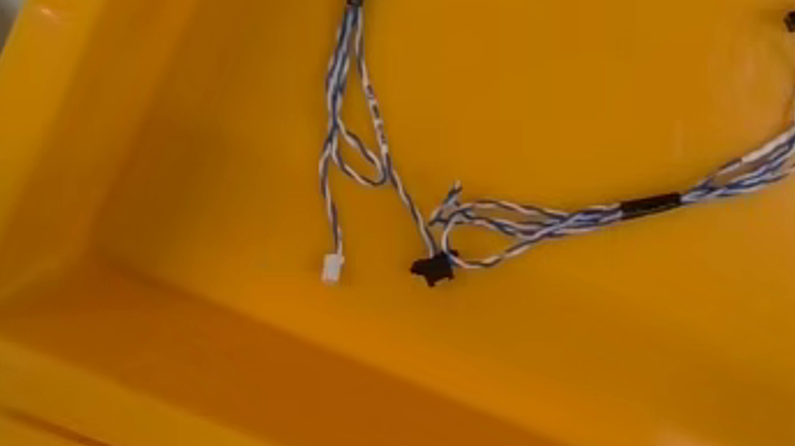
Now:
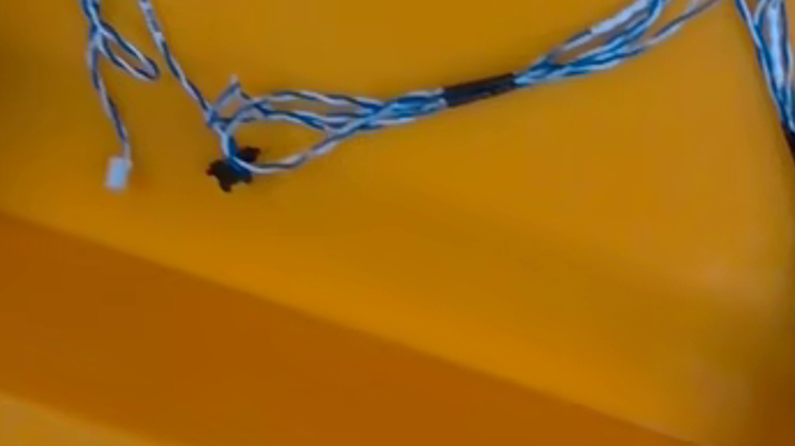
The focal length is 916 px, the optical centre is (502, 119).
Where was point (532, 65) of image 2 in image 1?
[694, 187]
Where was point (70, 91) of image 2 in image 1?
[300, 193]
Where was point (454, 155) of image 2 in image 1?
[623, 263]
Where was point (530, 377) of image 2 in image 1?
out of view
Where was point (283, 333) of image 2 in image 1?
[467, 422]
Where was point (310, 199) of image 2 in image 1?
[497, 299]
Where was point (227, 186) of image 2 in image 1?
[432, 281]
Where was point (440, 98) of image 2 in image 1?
[616, 211]
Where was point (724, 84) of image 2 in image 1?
out of view
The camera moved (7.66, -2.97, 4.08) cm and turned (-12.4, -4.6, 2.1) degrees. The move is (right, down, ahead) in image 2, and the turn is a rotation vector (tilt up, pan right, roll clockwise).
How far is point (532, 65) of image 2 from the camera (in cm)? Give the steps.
Same point in image 1: (694, 187)
Lens distortion: small
Without the rotation = (694, 187) rotated by (12.4, 4.6, -2.1) degrees = (773, -22)
Shift in x = 773 - 532 = 241 px
Pixels from centre = 773 - 502 = 271 px
Depth = (focal length * move right - pixels from centre * move ahead) / shift = (916 * 7.66 - 271 * 4.08) / 241 = (7016.56 - 1105.68) / 241 = 5910.88 / 241 = 24.5 cm
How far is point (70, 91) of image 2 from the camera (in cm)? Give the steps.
Same point in image 1: (300, 193)
Lens distortion: small
Without the rotation = (300, 193) rotated by (12.4, 4.6, -2.1) degrees = (375, 0)
Shift in x = 375 - 70 = 305 px
Pixels from centre = 375 - 502 = -127 px
Depth = (focal length * move right - pixels from centre * move ahead) / shift = (916 * 7.66 - (-127) * 4.08) / 305 = (7016.56 - (-518.16)) / 305 = 7534.72 / 305 = 24.7 cm
